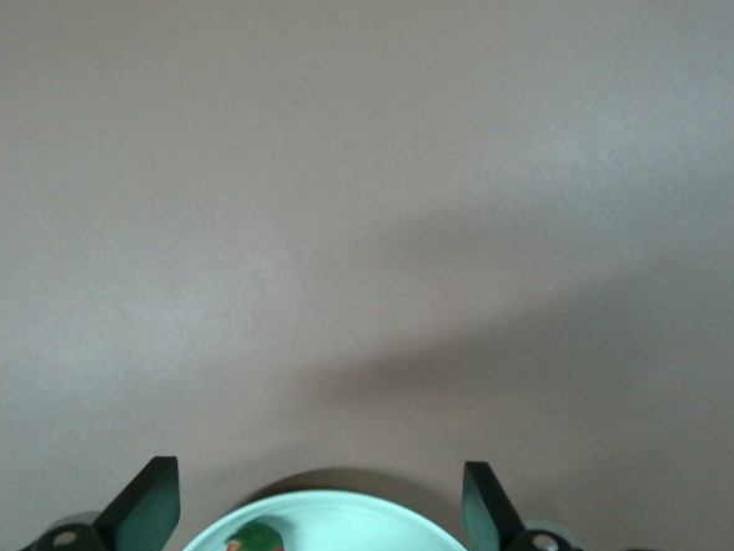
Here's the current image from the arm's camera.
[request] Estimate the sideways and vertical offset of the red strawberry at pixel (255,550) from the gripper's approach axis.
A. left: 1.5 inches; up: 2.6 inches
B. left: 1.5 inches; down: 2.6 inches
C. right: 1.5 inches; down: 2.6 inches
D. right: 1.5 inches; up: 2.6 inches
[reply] B.
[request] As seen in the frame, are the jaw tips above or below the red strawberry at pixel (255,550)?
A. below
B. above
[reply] B.
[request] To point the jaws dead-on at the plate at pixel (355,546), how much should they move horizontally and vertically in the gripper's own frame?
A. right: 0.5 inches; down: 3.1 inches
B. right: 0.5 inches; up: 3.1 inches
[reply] A.
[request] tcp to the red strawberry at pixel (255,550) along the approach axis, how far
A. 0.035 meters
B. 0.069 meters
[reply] B.
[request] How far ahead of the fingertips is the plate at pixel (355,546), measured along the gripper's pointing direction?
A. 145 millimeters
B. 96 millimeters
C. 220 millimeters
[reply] B.
